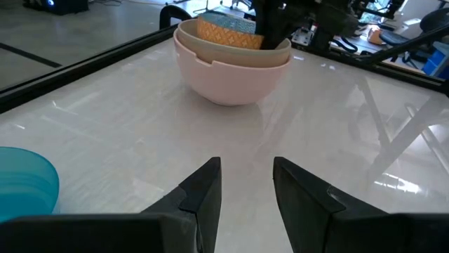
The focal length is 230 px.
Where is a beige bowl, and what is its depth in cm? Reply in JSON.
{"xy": [273, 55], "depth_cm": 29.1}
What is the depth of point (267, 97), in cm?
42.5
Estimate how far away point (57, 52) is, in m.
1.66
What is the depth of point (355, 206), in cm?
6.1
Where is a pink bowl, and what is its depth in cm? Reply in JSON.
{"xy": [228, 81], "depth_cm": 29.3}
